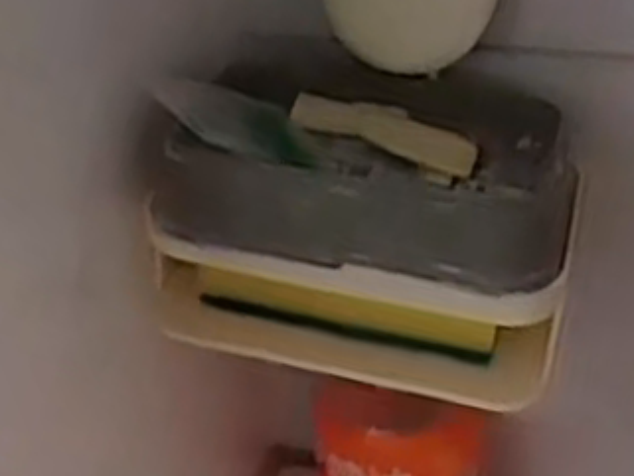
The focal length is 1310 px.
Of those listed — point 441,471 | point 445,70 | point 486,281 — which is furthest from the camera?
point 441,471

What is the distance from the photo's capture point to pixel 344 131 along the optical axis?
1.445 feet

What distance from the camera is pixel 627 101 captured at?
0.438 meters

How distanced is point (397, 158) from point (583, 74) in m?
0.070

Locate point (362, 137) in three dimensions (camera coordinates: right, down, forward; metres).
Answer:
(0.015, -0.034, 0.436)

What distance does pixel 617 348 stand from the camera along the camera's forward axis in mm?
517

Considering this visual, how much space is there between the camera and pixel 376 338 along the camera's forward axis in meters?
0.426

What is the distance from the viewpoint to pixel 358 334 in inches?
16.81

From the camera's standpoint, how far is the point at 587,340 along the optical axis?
1.697ft

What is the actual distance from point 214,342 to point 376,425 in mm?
82

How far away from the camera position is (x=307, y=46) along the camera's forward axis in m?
0.455

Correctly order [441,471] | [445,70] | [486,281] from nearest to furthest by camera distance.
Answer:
[486,281] → [445,70] → [441,471]

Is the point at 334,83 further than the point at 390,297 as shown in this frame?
Yes

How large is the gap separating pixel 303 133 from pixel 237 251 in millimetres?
64

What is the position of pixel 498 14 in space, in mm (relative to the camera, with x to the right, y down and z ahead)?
(61, -75, 434)

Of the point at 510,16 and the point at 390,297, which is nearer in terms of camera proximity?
the point at 390,297

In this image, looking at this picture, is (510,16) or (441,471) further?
(441,471)

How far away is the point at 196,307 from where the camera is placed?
0.430 meters

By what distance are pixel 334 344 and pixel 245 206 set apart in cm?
6.9

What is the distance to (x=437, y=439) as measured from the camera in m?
0.481

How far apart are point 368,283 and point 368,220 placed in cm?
2.0

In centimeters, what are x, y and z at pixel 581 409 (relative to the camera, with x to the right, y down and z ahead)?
(10.8, 7.0, 53.4)

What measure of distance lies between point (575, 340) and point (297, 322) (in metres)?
0.139
